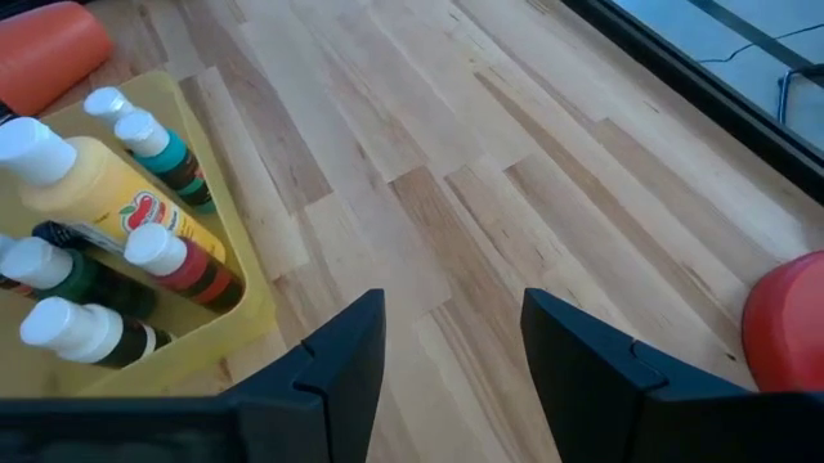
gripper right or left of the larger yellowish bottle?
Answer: right
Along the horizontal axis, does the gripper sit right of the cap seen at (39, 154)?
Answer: Yes.
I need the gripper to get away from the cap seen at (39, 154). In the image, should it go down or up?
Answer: down
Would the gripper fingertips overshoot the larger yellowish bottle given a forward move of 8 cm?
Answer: No.
